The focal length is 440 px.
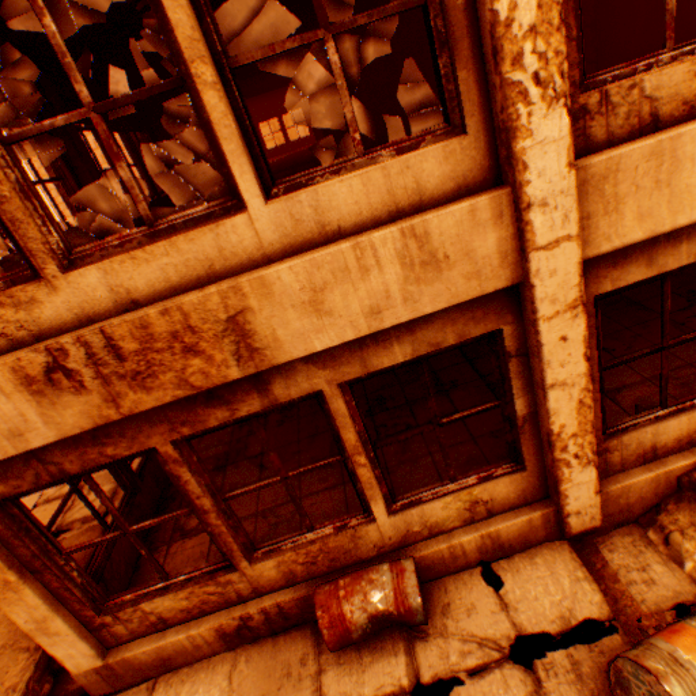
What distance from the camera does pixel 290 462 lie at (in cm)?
599

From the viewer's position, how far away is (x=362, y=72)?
8.97 meters

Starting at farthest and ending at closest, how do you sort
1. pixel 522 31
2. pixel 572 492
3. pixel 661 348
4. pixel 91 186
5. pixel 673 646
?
1. pixel 91 186
2. pixel 572 492
3. pixel 661 348
4. pixel 673 646
5. pixel 522 31

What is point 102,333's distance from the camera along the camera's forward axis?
293 centimetres

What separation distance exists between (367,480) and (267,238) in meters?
2.28

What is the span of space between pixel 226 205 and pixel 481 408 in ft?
8.67

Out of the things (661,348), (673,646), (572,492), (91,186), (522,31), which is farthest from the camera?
(91,186)

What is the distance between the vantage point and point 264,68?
10644mm

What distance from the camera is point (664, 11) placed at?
2.63 m

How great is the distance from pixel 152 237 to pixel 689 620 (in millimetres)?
4496

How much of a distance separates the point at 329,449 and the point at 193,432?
2.76 meters

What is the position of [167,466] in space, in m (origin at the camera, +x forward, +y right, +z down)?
(3.67, -1.48, 0.97)

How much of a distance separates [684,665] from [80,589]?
15.6ft

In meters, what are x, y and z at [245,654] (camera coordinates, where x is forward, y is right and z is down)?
(4.33, -0.98, 2.95)

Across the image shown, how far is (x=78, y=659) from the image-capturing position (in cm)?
430

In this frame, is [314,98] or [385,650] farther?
[314,98]

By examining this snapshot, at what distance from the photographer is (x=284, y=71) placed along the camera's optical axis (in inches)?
551

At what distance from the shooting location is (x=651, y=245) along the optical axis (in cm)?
322

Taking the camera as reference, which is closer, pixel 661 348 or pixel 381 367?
pixel 381 367

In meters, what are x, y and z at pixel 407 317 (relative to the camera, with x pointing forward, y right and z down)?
(3.12, 0.43, -0.23)

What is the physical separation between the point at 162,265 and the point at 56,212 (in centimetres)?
5056

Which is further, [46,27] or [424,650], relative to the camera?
[424,650]

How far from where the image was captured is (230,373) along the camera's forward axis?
3.16 meters
